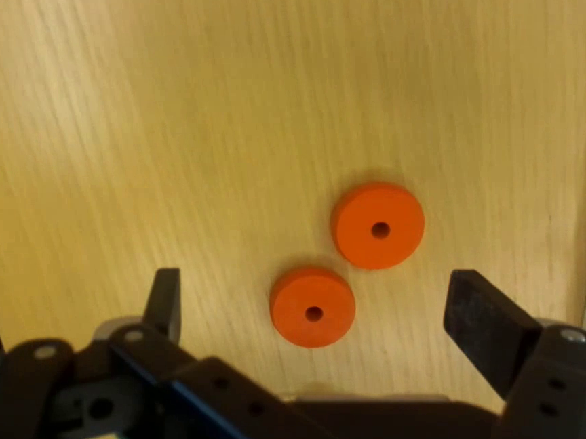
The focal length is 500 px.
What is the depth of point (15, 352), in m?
0.107
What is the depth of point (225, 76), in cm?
19.5
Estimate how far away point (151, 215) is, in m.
0.215
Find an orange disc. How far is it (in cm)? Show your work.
Location: (311, 293)
Edge pixels: (270, 307), (355, 307)
Size in the image = 355 - 270 = 85 px
True size ~ 3.6 cm
Distance = focal length * true size / size in the image = 500 * 3.6 / 85 = 21.2 cm
